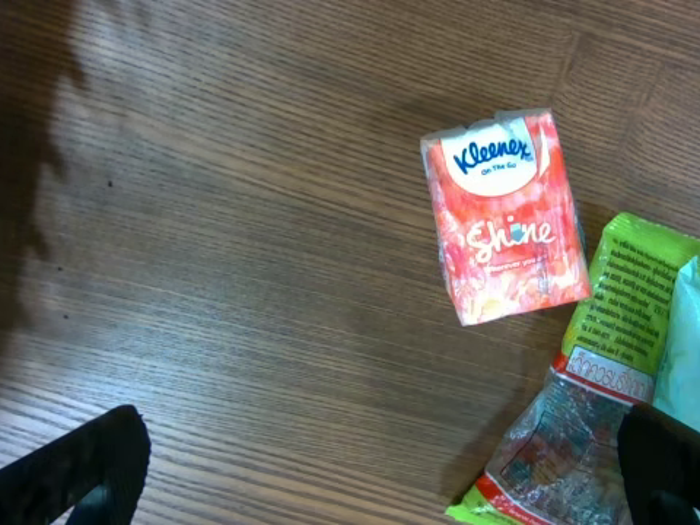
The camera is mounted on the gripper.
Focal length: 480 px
So if I just push forward from here, do I pass within 2.4 cm of the small red packet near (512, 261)? No.
Tell me which way, left or right, the TCP should go for the green snack bag near (549, 481). right
How far forward of the tool tip is the green snack bag near (549, 481), along the tool axis, in centimeters? A rough figure will do. Just the number. 8
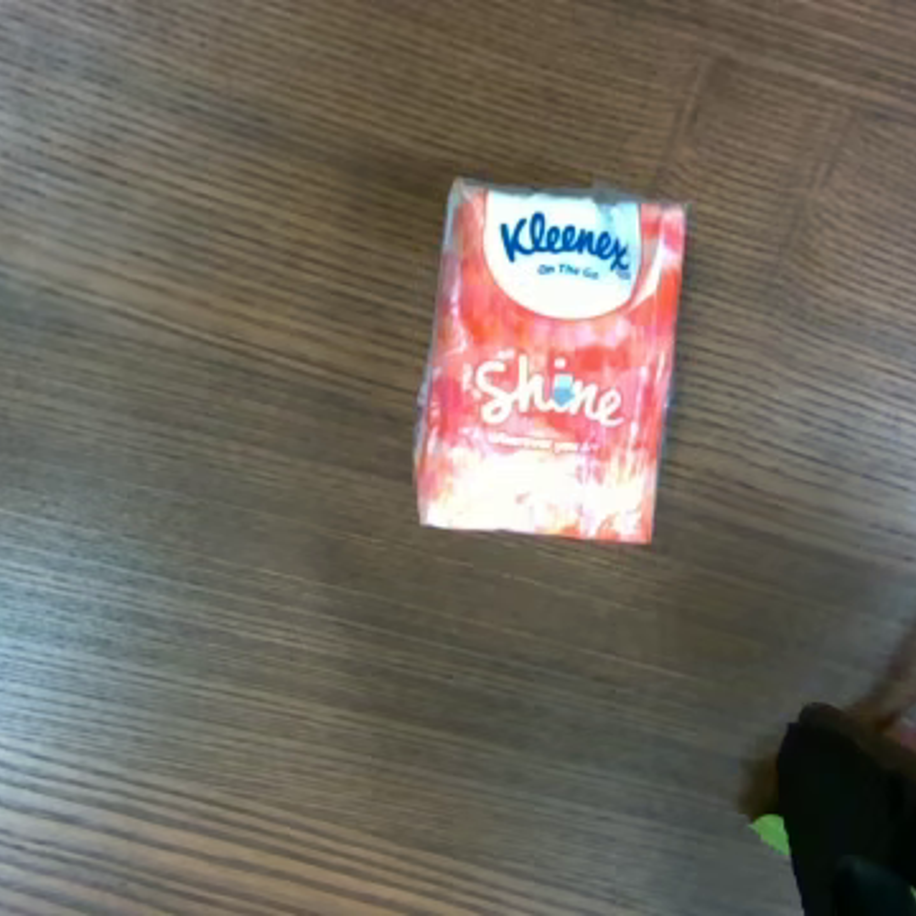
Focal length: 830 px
So if I just push forward from here, do I pass within 3 cm of the packet near (561, 268)? No.
How far forward of the tool tip is the packet near (561, 268), along the tool axis, in centimeters? A rough figure will do. Just the number. 10
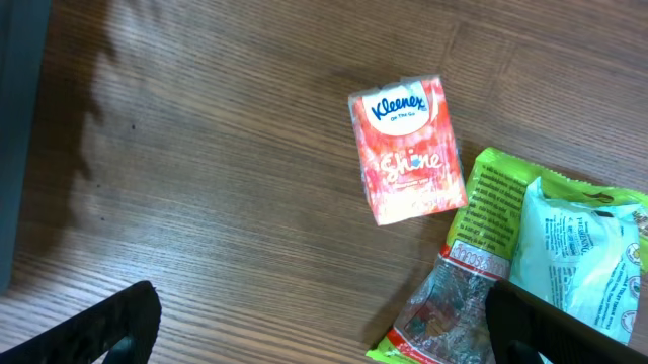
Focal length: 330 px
So if I just push forward from here, do I pass within 5 cm of the green snack bag near (437, 334)? No.
How far forward of the tool tip is the green snack bag near (437, 334), along the tool axis, in centimeters? A rough figure will do. Just the number. 8
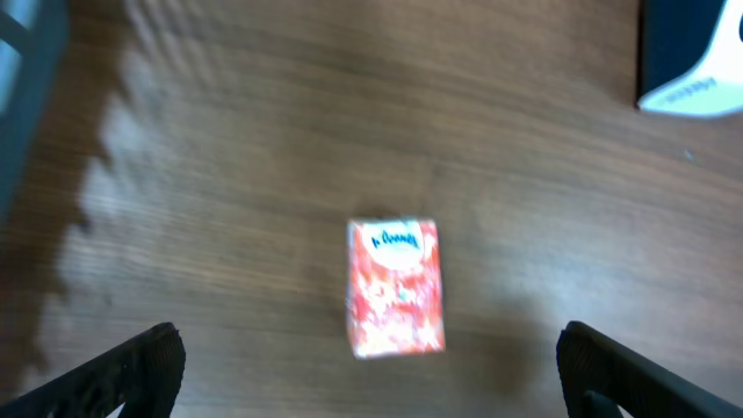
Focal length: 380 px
So if I just push forward from here, do I pass within 3.8 cm of the orange Kleenex tissue pack? No.
How far forward of the tool tip is the orange Kleenex tissue pack, along the tool axis, in centimeters? A rough figure will do. Just the number. 9
